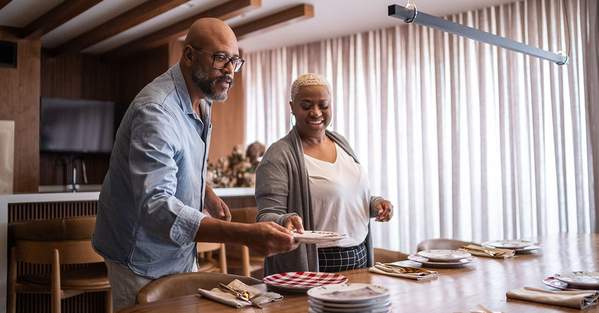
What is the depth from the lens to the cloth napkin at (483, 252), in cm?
213.9
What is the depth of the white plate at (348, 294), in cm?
119.1
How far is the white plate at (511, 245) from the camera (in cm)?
230.3
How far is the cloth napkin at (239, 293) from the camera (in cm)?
139.0
